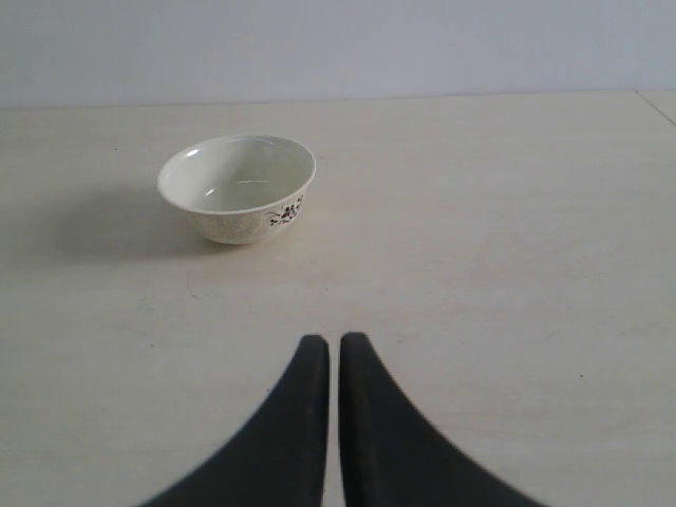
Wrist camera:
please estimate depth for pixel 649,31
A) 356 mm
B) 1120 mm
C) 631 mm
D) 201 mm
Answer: C)
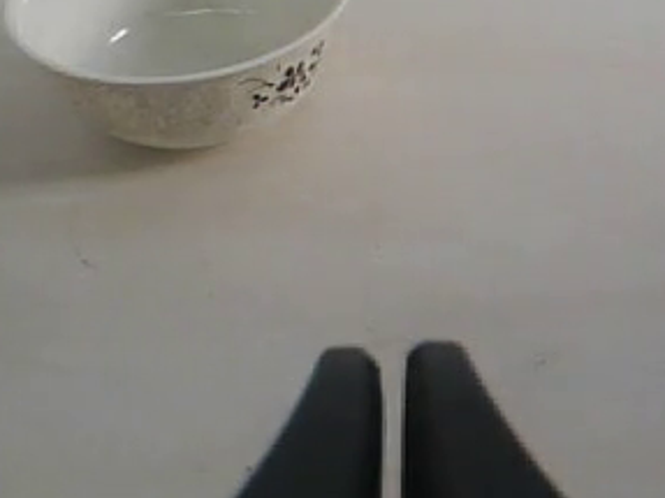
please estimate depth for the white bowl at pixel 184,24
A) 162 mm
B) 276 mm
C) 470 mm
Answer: C)
